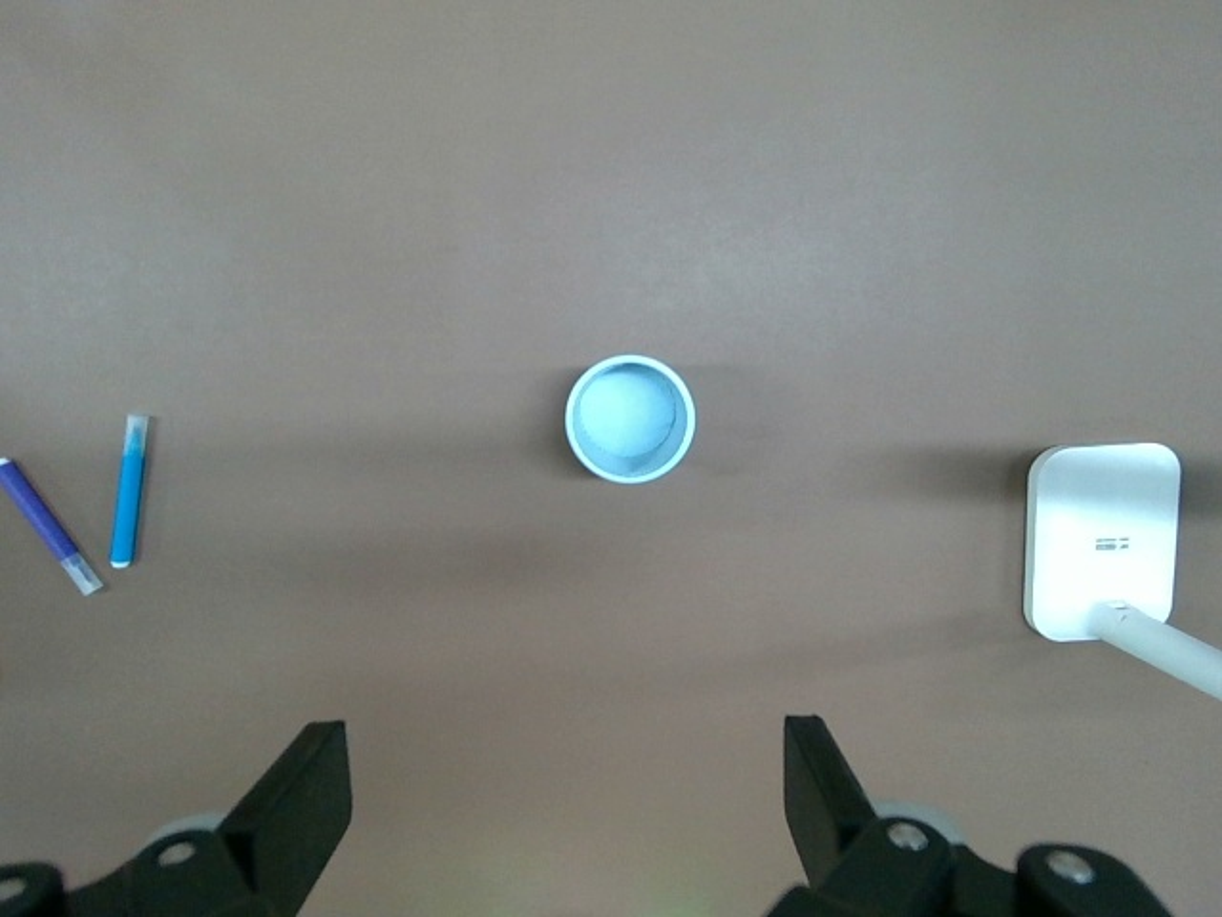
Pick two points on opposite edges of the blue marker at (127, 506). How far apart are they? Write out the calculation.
Real size ≈ 13.2 cm
Edges: (121, 568), (137, 414)
Size in pixels = √((137 - 121)² + (568 - 414)²) = 155 px
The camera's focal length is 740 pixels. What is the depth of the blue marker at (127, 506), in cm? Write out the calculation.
Distance = focal length × real size / size in pixels = 740 × 13.2 / 155 = 63.0 cm
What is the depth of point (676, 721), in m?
0.66
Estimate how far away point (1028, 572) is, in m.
0.63
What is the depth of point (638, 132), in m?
0.57
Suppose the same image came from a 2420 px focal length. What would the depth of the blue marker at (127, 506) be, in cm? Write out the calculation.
Distance = focal length × real size / size in pixels = 2420 × 13.2 / 155 = 206.1 cm
